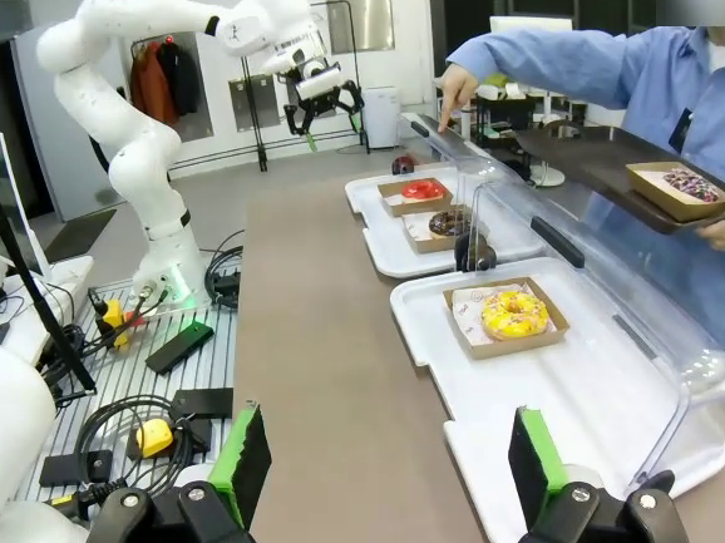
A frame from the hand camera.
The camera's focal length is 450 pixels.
I want to know how far the point at [645, 295] is from the camera. Report lengths in meters. No need to be exact. Use a full sentence.
The estimated depth of the point at [645, 295] from the camera is 0.37 m.

Quick check: how far is the point at [588, 118] from the point at [261, 213] in meters? No need to be exact. Use a full sentence.
The segment joining the point at [588, 118] and the point at [261, 213] has a length of 2.90 m.

Can you tell how far the point at [261, 213] is from the camera in meters? No need to be exact. Use a full sentence.
The point at [261, 213] lies at roughly 1.06 m from the camera.

Please report the distance between the lens and the point at [588, 118]. Report lengths in meters. No need to be exact. Use a full sentence.
The image puts the point at [588, 118] at a depth of 2.98 m.

Can you tell how far the point at [9, 460] is from the camera in meters? No need to be exact. Use a full sentence.
The z-distance from the camera to the point at [9, 460] is 0.27 m.

Measured from the camera, is the point at [481, 320] farther than the point at [335, 26]? (yes/no)
no

